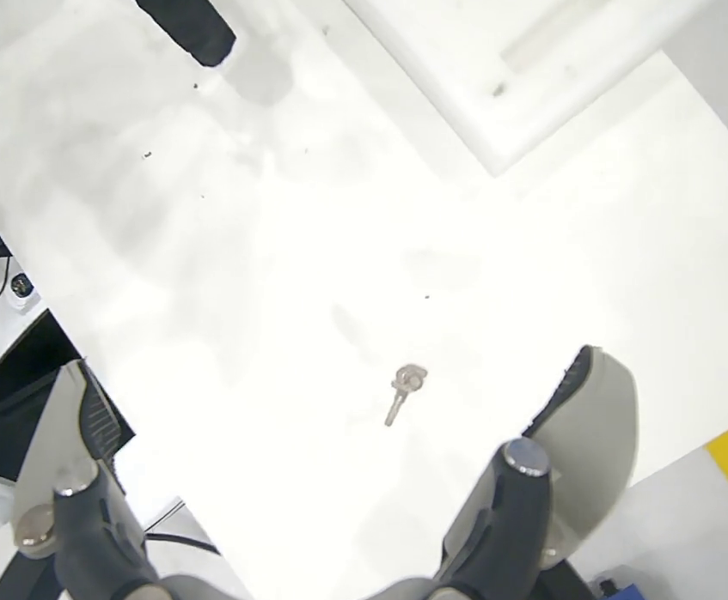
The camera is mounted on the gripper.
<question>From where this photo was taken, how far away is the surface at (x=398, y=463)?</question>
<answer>about 15.6 inches</answer>
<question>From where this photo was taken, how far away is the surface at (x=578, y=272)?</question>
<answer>about 14.6 inches</answer>
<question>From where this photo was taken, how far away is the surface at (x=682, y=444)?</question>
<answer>about 14.1 inches</answer>
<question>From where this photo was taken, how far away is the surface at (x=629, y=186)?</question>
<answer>about 14.2 inches</answer>
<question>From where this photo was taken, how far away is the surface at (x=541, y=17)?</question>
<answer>about 13.5 inches</answer>
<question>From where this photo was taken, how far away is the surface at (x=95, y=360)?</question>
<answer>about 17.0 inches</answer>
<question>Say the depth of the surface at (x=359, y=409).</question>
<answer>about 15.7 inches</answer>
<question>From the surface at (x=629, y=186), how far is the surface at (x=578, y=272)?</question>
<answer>about 3.1 inches</answer>
